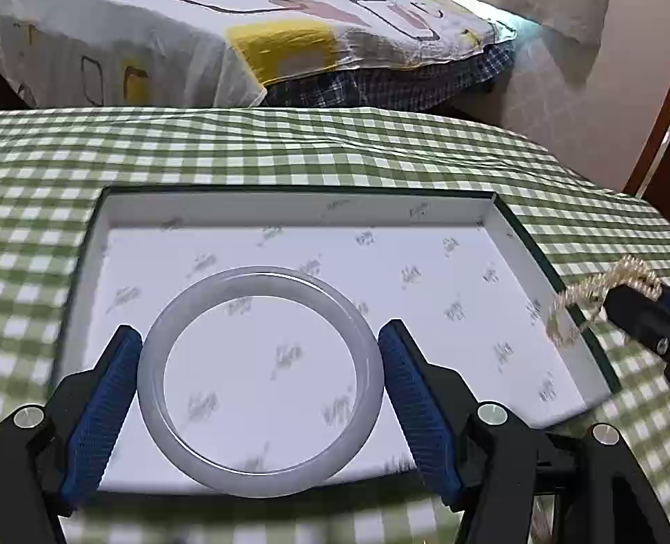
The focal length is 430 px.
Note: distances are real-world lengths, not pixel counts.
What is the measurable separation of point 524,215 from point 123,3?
705mm

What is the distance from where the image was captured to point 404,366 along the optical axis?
0.103 meters

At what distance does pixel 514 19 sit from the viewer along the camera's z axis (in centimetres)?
138.7

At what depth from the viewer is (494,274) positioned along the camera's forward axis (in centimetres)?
33.2

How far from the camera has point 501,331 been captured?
0.290 meters

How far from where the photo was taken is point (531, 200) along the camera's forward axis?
1.431 ft

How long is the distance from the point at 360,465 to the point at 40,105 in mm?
1238

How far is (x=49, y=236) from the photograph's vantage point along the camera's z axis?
0.262 m

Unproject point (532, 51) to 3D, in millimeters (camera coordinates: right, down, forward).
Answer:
(844, -847, 1416)

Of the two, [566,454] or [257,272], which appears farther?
[257,272]

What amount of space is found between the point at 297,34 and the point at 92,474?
0.631 m

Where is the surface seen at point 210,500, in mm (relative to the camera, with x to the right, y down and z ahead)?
(-54, 111, 174)

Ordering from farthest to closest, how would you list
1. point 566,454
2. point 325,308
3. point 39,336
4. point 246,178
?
point 246,178 → point 39,336 → point 325,308 → point 566,454

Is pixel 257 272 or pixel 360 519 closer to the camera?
pixel 257 272

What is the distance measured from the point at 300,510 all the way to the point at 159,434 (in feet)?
0.374

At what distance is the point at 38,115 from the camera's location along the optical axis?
1.361 feet

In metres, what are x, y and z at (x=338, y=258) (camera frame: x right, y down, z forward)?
(0.002, -0.009, 0.308)

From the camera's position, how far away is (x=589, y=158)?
59.59 inches

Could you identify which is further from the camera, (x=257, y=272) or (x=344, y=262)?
(x=344, y=262)

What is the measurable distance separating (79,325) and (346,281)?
0.175 meters

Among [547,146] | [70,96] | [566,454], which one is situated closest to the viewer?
[566,454]

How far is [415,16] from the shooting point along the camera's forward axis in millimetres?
1030

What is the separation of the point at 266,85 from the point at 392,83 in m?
0.398
